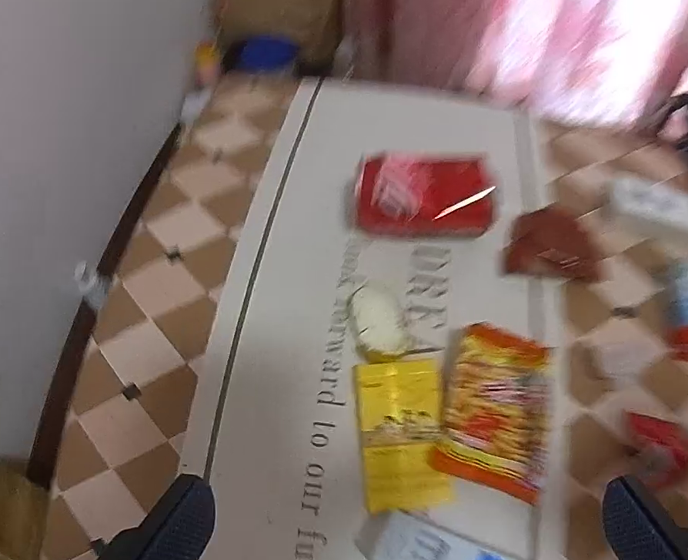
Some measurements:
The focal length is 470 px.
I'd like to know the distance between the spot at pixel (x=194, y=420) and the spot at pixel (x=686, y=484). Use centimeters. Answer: 37.0 centimeters
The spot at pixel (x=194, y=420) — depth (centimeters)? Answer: 31.1 centimeters
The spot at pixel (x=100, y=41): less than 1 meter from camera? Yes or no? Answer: yes
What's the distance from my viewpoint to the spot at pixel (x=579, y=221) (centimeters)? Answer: 36.7 centimeters
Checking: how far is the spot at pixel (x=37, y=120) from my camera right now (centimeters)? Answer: 60.0 centimeters
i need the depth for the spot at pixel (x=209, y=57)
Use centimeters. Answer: 97.5 centimeters
